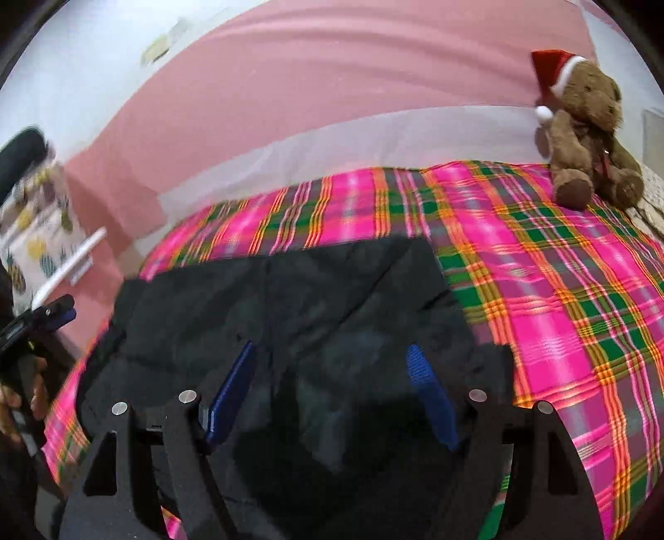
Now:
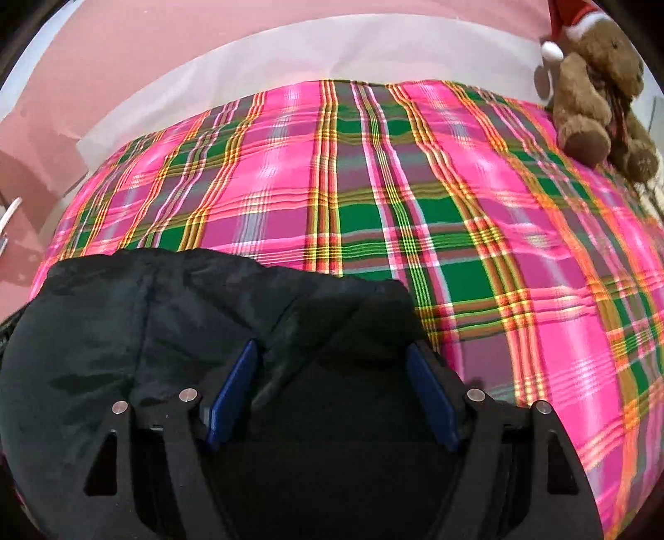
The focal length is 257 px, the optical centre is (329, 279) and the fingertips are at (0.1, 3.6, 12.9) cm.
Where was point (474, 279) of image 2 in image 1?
[470, 297]
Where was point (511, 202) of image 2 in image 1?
[502, 251]
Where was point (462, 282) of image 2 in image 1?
[462, 299]
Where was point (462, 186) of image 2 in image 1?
[468, 246]
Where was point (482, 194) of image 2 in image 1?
[481, 249]
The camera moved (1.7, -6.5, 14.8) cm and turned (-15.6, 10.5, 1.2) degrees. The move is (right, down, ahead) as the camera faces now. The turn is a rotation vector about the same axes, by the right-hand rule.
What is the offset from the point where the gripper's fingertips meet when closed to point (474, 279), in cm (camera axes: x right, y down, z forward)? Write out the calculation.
Same point in image 1: (470, 297)
Lens distortion: too large to triangulate
Depth by eye ≈ 17.0 cm
Right of the camera ≈ 10.9 cm
Down from the camera ≈ 0.0 cm
From the fingertips = (right, down, depth) − fingertips = (10.9, 0.0, 17.0) − (0.1, 3.6, 12.9) = (10.8, -3.6, 4.1) cm
Between the fingers? no
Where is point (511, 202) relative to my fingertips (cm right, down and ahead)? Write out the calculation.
Same point in image 1: (502, 251)
Lens distortion: large, but it mostly cancels out here
Corrected for the turn = (502, 251) rotated by (15.6, -10.5, -1.2) degrees = (448, 180)
Disparity in x = 448 − 511 = -63 px
Pixels from centre = 448 − 329 = 119 px
Depth = (focal length × move right − pixels from centre × move ahead) ÷ disparity = (257 × 1.7 − 119 × 14.8) ÷ (-63) = (436.9 − 1761.2) ÷ (-63) = -1324.3 ÷ (-63) = 21.0 cm
Right of the camera ≈ 19.0 cm
Down from the camera ≈ -8.1 cm
From the fingertips = (right, down, depth) − fingertips = (19.0, -8.1, 21.0) − (0.1, 3.6, 12.9) = (18.9, -11.7, 8.1) cm
Between the fingers? no
